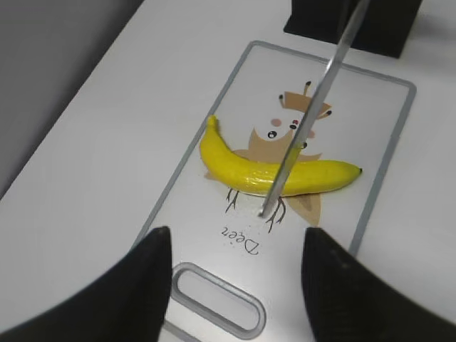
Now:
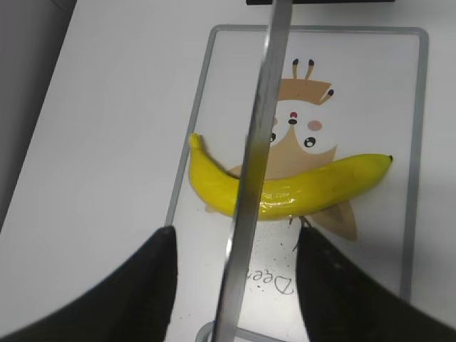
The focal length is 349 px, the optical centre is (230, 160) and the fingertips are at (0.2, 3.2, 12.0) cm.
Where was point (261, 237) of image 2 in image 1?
[242, 206]
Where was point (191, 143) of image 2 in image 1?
[208, 122]
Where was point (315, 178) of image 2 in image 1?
[297, 168]
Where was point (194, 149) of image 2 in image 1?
[210, 127]
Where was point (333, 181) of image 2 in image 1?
[311, 174]
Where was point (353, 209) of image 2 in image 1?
[321, 202]
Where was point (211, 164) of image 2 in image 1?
[221, 142]
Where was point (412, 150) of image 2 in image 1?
[379, 169]
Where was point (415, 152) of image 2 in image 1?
[382, 171]
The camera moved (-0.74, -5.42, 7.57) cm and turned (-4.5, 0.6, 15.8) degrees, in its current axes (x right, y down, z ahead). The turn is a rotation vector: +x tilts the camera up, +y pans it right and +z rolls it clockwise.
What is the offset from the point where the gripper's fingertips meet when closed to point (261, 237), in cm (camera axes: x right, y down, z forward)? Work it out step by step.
In image 1: (242, 206)
Lens distortion: small
Corrected for the turn = (242, 206) rotated by (4.5, -0.6, -15.8) degrees = (247, 174)
Shift in y = 174 − 237 = -63 px
Pixels from centre = 174 − 160 = 14 px
Depth = (focal length × move down − pixels from centre × move ahead) / shift = (349 × (-5.42) − 14 × 7.57) / (-63) = (-1891.58 − 105.98) / (-63) = -1997.56 / (-63) = 31.7 cm
Right of the camera = (x − centre x) × depth / focal length = (261 − 230) × 31.7 / 349 = 2.8 cm
Down from the camera = (y − centre y) × depth / focal length = (237 − 160) × 31.7 / 349 = 7.0 cm
Offset = (right, down, depth) − fingertips = (2.8, 7.0, 31.7) − (0.2, 3.2, 12.0) = (2.6, 3.8, 19.7) cm
Between the fingers? no
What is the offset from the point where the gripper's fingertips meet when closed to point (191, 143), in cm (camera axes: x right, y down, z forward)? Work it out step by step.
In image 1: (208, 122)
Lens distortion: small
Corrected for the turn = (208, 122) rotated by (4.5, -0.6, -15.8) degrees = (191, 102)
Shift in y = 102 − 143 = -41 px
Pixels from centre = 102 − 160 = -58 px
Depth = (focal length × move down − pixels from centre × move ahead) / shift = (349 × (-5.42) − (-58) × 7.57) / (-41) = (-1891.58 − (-439.06)) / (-41) = -1452.52 / (-41) = 35.4 cm
Right of the camera = (x − centre x) × depth / focal length = (191 − 230) × 35.4 / 349 = -4.0 cm
Down from the camera = (y − centre y) × depth / focal length = (143 − 160) × 35.4 / 349 = -1.7 cm
Offset = (right, down, depth) − fingertips = (-4.0, -1.7, 35.4) − (0.2, 3.2, 12.0) = (-4.2, -4.9, 23.4) cm
Between the fingers? no
